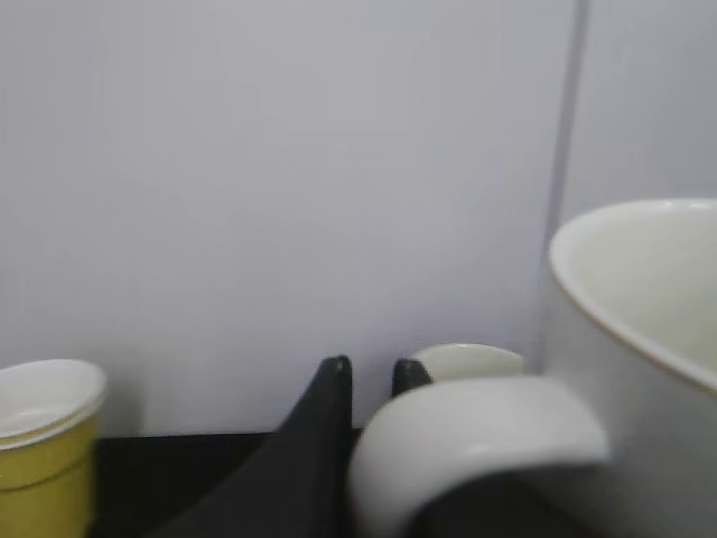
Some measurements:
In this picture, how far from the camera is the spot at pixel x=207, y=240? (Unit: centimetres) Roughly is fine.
around 44 cm
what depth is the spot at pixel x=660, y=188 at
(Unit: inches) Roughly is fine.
around 17 in
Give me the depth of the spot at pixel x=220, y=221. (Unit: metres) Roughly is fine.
around 0.43 m
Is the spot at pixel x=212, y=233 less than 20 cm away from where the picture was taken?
no
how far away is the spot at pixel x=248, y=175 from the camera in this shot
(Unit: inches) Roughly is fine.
around 17 in
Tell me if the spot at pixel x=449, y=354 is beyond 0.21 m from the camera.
yes
